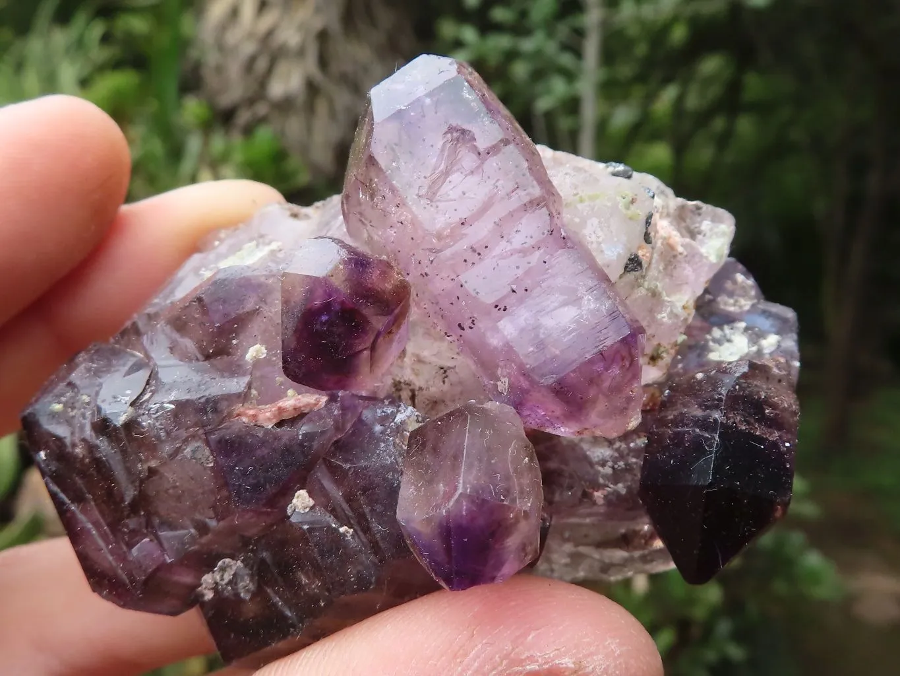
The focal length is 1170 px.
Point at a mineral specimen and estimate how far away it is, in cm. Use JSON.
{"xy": [335, 392], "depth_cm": 12.8}
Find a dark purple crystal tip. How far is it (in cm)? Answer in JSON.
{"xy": [471, 496], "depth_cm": 11.2}
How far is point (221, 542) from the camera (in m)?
0.13
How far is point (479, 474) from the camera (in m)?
0.11
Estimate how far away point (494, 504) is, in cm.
11.3
